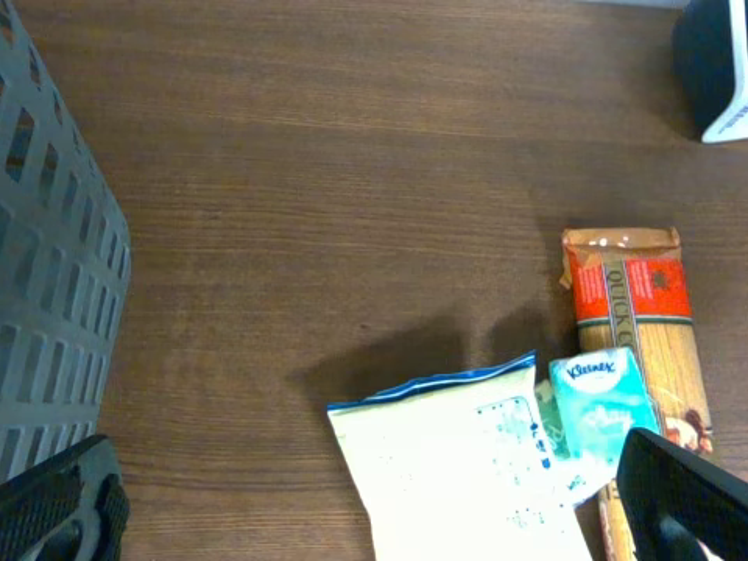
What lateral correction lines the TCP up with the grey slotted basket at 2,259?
Left by 13.9 centimetres.
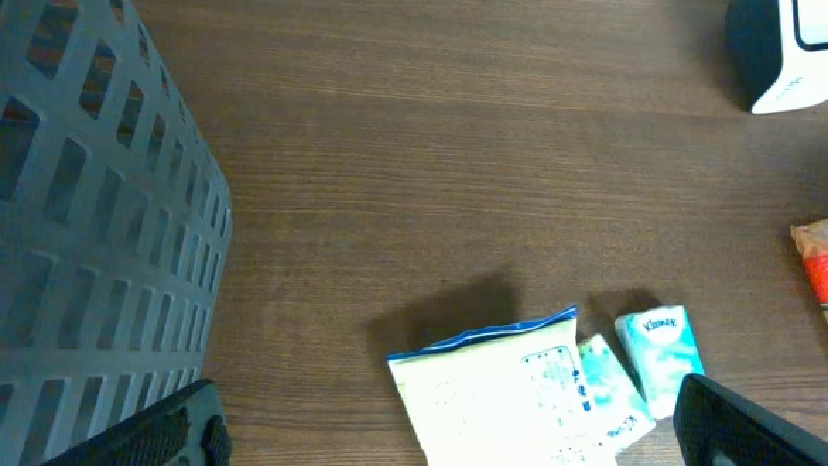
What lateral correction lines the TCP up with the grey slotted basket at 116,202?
Left by 13.8 centimetres.
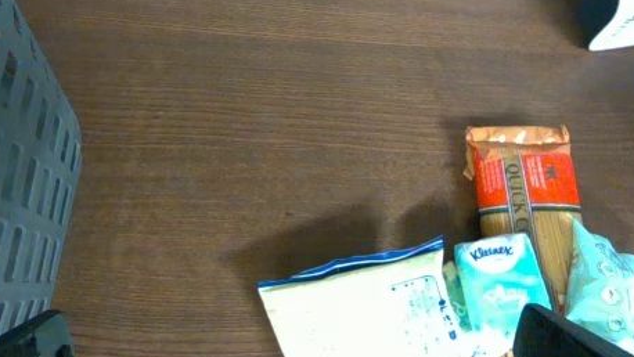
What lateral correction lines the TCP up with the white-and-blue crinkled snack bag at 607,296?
Right by 21.7 centimetres.
